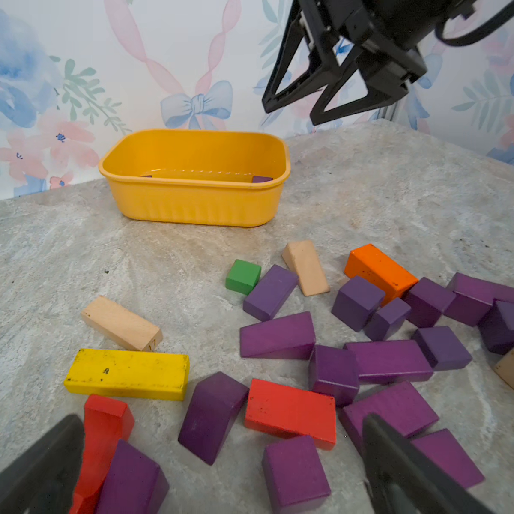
> Which direction and how far sideways to align the fingertips with the yellow block near (150, 375)?
left by 5.5 centimetres
> Is the target, the red block near (108, 416), left or right of where the fingers are?
left
> how far forward must the claw go to be level with the yellow block near (150, 375)
roughly 9.5 centimetres
> please estimate depth for the red block near (108, 416)
roughly 18.6 centimetres
